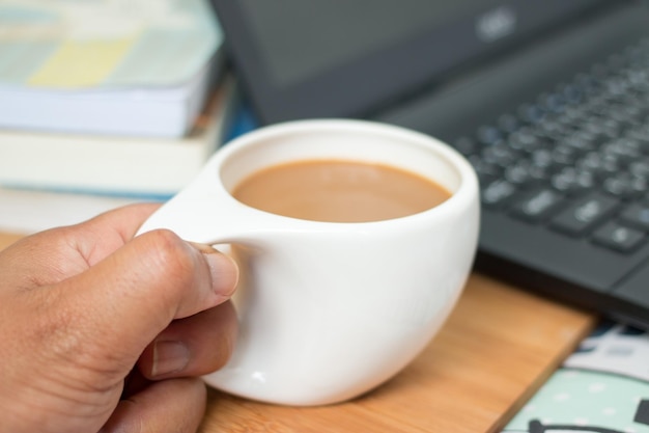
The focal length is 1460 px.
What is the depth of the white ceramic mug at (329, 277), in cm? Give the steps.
Endpoints: (137, 232), (478, 232)
Physical size ≈ 10.4 cm
Size in the image = 478 - 137 = 341 px
Depth = focal length · physical size / size in the image = 1460 · 10.4 / 341 = 44.5 cm
